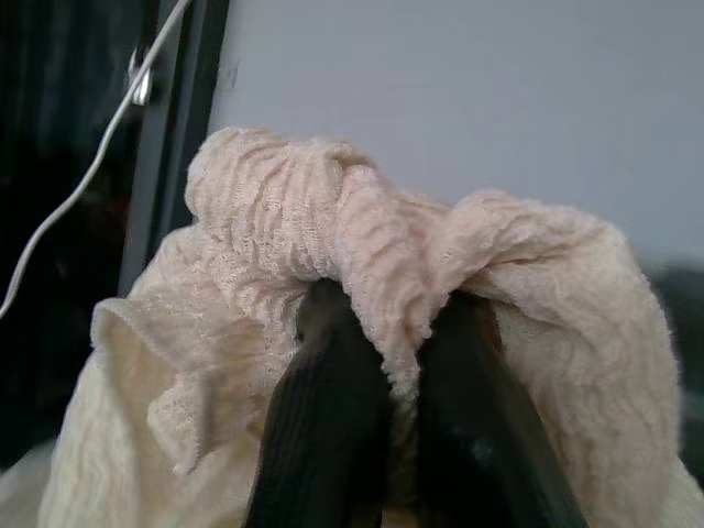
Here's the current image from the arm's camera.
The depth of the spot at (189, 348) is ten centimetres.
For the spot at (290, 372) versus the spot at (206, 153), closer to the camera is the spot at (290, 372).
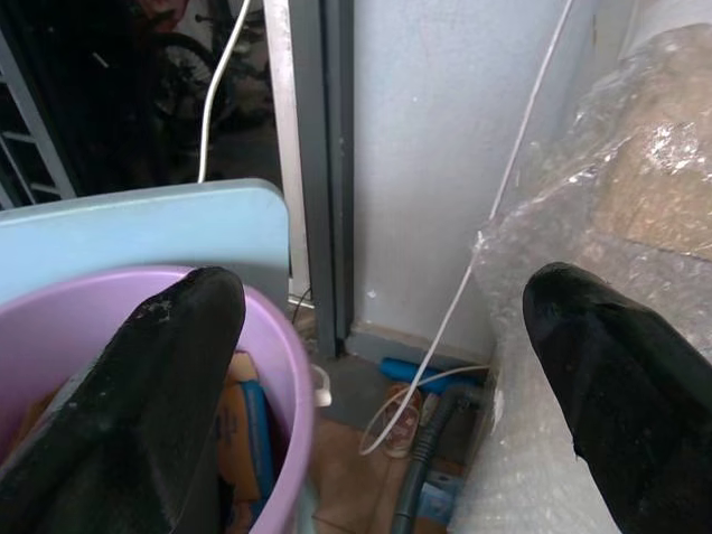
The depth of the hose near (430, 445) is ninety centimetres.
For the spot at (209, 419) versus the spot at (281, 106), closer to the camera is the spot at (209, 419).
